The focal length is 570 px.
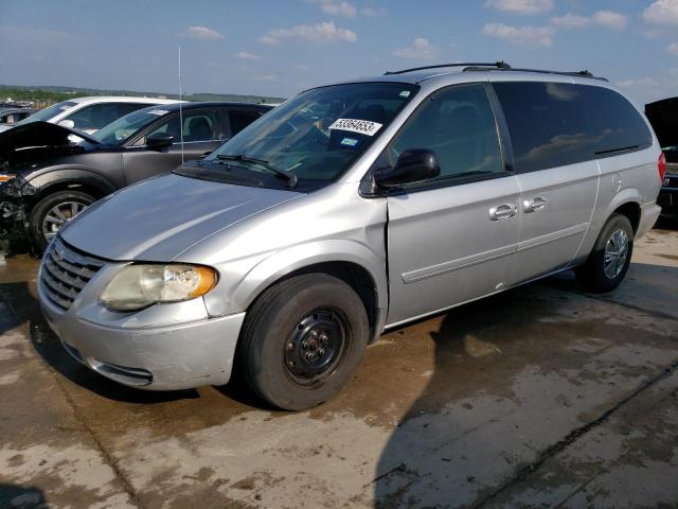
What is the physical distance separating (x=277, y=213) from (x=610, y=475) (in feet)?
6.20

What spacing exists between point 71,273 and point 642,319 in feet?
13.0

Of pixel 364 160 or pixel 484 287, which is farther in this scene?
pixel 484 287

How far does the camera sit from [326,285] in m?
2.87

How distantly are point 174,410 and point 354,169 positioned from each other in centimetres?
160

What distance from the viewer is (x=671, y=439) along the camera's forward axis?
9.05 ft

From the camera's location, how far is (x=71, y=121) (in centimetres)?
866

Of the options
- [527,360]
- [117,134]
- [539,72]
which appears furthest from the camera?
[117,134]

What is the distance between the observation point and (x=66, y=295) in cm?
281

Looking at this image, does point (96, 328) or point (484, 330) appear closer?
point (96, 328)

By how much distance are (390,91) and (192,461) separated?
2347 millimetres

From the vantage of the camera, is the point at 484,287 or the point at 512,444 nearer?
the point at 512,444

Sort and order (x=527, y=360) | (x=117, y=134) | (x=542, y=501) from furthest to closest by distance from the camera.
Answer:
(x=117, y=134), (x=527, y=360), (x=542, y=501)

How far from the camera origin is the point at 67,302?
2785 mm

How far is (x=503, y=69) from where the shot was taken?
4.11 meters

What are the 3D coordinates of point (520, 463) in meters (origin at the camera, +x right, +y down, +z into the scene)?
(0.81, 0.93, 2.56)

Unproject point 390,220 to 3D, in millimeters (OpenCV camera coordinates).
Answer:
(276, -185, 3090)

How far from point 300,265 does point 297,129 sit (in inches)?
48.6

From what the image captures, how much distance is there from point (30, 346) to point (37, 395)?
2.58 feet

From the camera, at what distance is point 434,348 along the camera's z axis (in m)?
3.83

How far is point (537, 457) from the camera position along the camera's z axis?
2.61 m

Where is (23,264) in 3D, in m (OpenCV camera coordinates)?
(-3.24, 0.10, 5.91)

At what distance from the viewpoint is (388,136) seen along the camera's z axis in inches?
126
